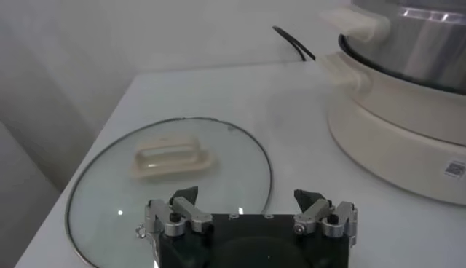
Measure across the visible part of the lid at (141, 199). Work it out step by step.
Physical size ≈ 28.3 cm
Opposite edges: (68, 236), (257, 141)
Size in the image = √((257 - 68)² + (236 - 141)²) = 212 px
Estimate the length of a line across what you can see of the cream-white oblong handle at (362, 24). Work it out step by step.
Physical size ≈ 7.7 cm
Opposite edges: (325, 11), (388, 34)
Size in the image = √((388 - 325)² + (34 - 11)²) = 67 px
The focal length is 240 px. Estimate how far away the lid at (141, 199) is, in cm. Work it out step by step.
Depth = focal length · physical size / size in the image = 240 · 28.3 / 212 = 32.0 cm
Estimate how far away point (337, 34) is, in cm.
61.1
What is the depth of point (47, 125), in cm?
71.3
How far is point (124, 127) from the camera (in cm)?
45.6
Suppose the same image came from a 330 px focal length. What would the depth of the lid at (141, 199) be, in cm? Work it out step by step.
Depth = focal length · physical size / size in the image = 330 · 28.3 / 212 = 44.1 cm
